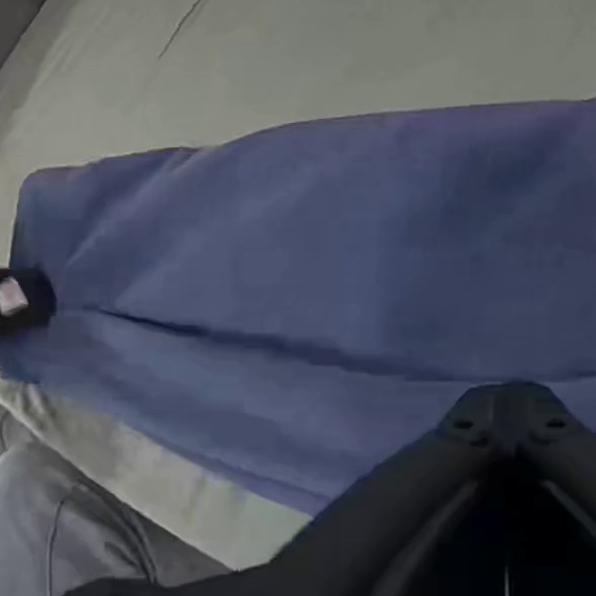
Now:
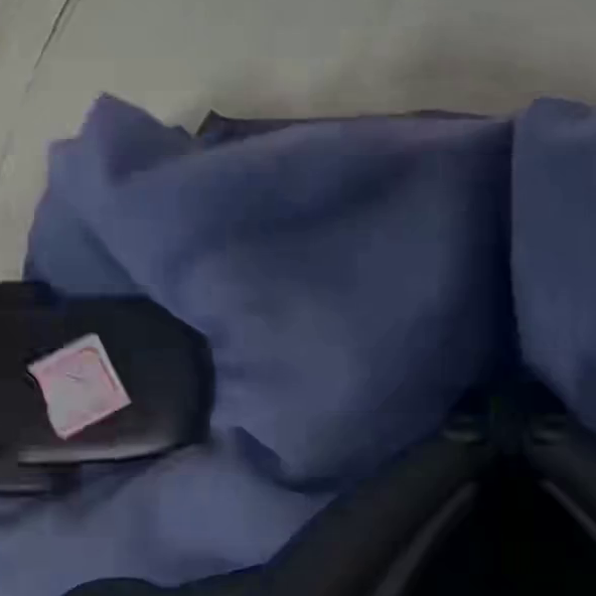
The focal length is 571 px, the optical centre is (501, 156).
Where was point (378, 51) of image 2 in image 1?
[427, 68]
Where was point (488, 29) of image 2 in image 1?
[493, 58]
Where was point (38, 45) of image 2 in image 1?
[149, 52]
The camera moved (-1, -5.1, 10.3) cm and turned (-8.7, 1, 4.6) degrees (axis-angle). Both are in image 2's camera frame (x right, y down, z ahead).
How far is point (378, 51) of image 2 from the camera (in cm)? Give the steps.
Match in image 1: (427, 68)
Lens distortion: small
Without the rotation = (427, 68) rotated by (8.7, -1, -4.6) degrees = (403, -17)
Parallax in y = -17 - 51 = -68 px
Pixels from centre = -17 - 156 = -173 px
Depth = (focal length · move down - pixels from centre · move ahead) / parallax = (571 · (-5.1) - (-173) · 10.3) / (-68) = (-2912.1 - (-1781.9)) / (-68) = -1130.2 / (-68) = 16.6 cm
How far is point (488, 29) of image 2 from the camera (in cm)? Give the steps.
Match in image 1: (493, 58)
Lens distortion: small
Without the rotation = (493, 58) rotated by (8.7, -1, -4.6) degrees = (471, -33)
Parallax in y = -33 - 29 = -62 px
Pixels from centre = -33 - 156 = -189 px
Depth = (focal length · move down - pixels from centre · move ahead) / parallax = (571 · (-5.1) - (-189) · 10.3) / (-62) = (-2912.1 - (-1946.7)) / (-62) = -965.4 / (-62) = 15.6 cm
